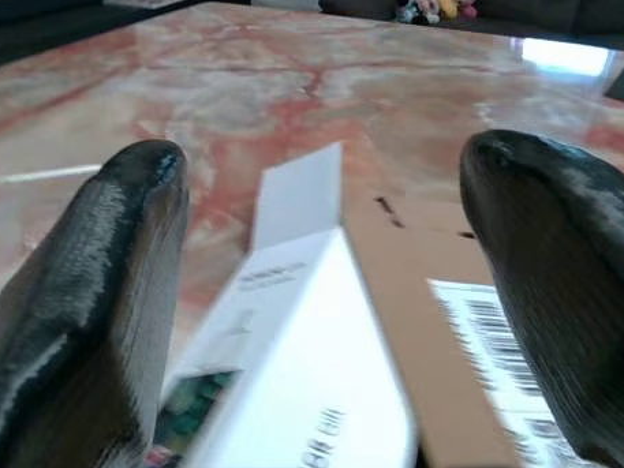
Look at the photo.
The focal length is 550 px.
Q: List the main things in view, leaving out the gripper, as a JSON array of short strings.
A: ["white box with an open flap", "brown cardboard item with a white barcode label", "marble-patterned surface", "colorful toy-like objects in the background"]
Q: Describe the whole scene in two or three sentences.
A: Two dark gripper fingers reach in from the left and right over a shiny surface with a red and cream marbled pattern. Between them are a white printed box with a raised flap and a brown cardboard item bearing a white barcode label, both somewhat blurry. In the background there is dark furniture with some small colorful objects on it.
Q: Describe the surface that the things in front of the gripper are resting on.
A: They are on a glossy, marble-patterned surface in cream and reddish tones.
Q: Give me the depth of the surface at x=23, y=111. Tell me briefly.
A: It's 47.0 cm away.
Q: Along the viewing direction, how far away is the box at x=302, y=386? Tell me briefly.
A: Looks like 18.4 cm.
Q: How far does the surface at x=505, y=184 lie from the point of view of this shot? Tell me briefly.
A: Somewhere near 8.4 cm.
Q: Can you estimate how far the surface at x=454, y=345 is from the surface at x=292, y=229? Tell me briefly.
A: It's about 9.1 cm.
